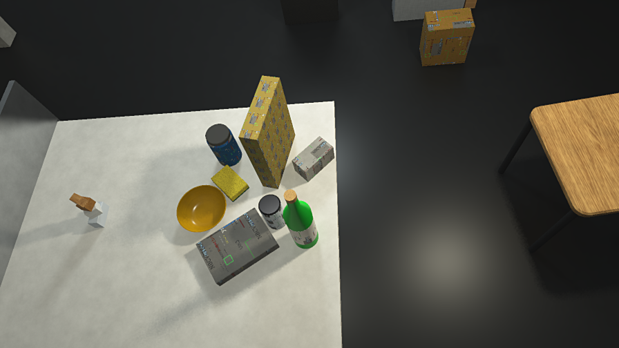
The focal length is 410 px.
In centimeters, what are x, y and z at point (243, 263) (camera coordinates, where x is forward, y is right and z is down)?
(119.5, -19.1, 25.8)

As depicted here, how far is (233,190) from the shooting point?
1.321m

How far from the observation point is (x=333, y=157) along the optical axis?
1349 mm

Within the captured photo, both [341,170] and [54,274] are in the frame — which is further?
[341,170]

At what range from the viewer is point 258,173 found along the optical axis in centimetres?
126.2

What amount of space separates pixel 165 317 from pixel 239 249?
281mm

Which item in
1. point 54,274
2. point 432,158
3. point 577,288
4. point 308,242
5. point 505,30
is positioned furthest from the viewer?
point 505,30

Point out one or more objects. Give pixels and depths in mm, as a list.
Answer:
- bowl (201,208): 1329 mm
- block (78,199): 1229 mm
- book (237,246): 1221 mm
- sponge (230,183): 1334 mm

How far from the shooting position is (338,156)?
2.068 metres

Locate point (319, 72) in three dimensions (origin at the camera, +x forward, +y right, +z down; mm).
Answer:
(2334, 56, -571)

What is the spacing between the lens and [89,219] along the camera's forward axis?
1.316 m

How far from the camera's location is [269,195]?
1189mm

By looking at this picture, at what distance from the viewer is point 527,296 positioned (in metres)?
1.662

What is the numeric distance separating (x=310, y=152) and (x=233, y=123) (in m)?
0.346

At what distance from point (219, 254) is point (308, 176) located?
1.177ft

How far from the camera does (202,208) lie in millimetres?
1330

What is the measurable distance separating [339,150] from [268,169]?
3.000 ft

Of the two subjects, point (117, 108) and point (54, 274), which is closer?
point (54, 274)
